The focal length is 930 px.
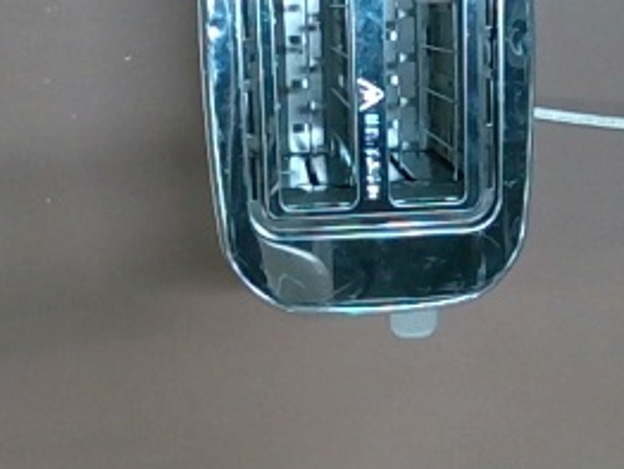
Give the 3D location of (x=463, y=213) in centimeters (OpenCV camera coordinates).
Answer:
(7.2, -1.1, 45.1)

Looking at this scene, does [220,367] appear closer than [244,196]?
No

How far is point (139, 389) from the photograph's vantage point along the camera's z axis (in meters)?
0.652

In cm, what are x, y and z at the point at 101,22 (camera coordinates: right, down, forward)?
(-13.8, -13.9, 58.9)

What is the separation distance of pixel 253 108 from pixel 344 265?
0.289 feet

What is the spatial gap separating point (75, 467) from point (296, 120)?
0.312 meters

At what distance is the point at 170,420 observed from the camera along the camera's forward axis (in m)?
0.658

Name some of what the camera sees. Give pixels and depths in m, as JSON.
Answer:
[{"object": "toaster", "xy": [370, 77], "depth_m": 0.430}]

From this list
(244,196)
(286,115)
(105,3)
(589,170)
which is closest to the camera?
(244,196)

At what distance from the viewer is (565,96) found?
0.617 metres

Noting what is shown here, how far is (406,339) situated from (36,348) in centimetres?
25.6

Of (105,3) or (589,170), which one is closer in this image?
(105,3)

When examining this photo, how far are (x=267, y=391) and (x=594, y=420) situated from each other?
23.1 centimetres

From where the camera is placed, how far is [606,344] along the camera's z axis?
26.01 inches

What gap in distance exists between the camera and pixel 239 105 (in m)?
0.430

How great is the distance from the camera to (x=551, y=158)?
62.6cm

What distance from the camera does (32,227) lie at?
0.619m

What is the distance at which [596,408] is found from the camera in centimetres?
67.2
